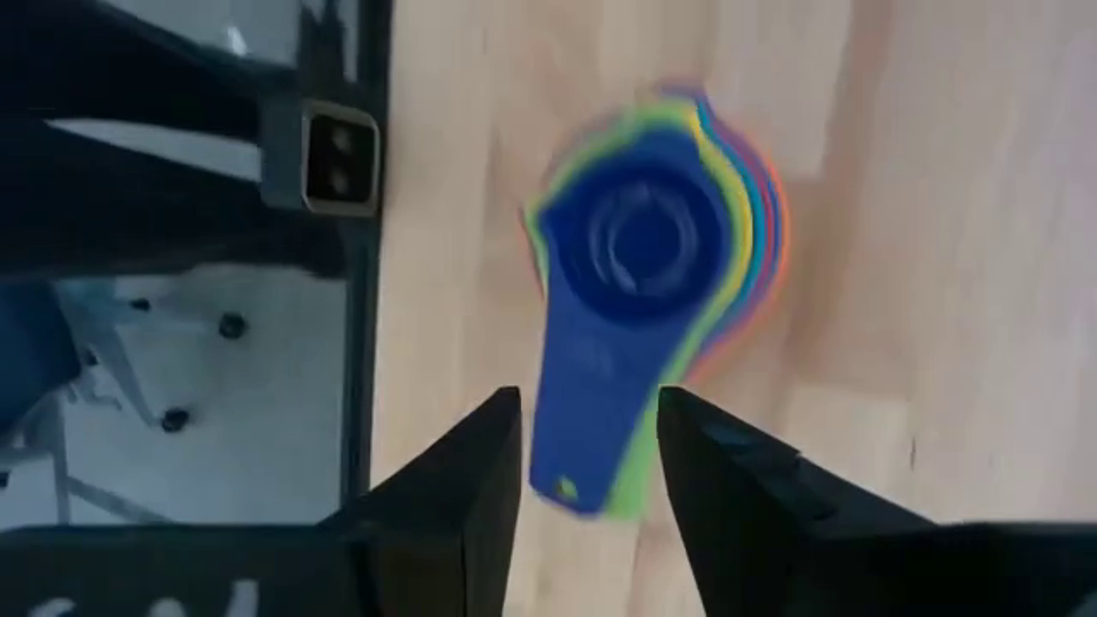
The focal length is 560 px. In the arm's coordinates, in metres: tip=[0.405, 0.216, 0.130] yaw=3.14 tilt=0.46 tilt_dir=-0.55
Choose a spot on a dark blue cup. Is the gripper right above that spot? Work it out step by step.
Dark blue cup: at (621, 273)
Where the gripper would land: (660, 350)
Gap right in the picture ≈ -0.015 m
Gap up in the picture ≈ 0.022 m
Picture right, in the arm's axes = (cos(yaw), sin(yaw)) = (cos(3.14), sin(3.14)) = (-1.000, 0.002)
Picture up, in the arm's axes = (-sin(yaw), cos(yaw)) = (-0.002, -1.000)
Move = gap right × picture right + gap up × picture up = -0.015 × (-1.000, 0.002) + 0.022 × (-0.002, -1.000) = (0.015, -0.022) m
New position = tip + move = (0.405, 0.216) + (0.015, -0.022) = (0.420, 0.194) m
Length of the move = √(0.015² + (-0.022)²) = 0.027 m
Lined up (within 0.02 m)? 0.027 ≥ 0.02, so no
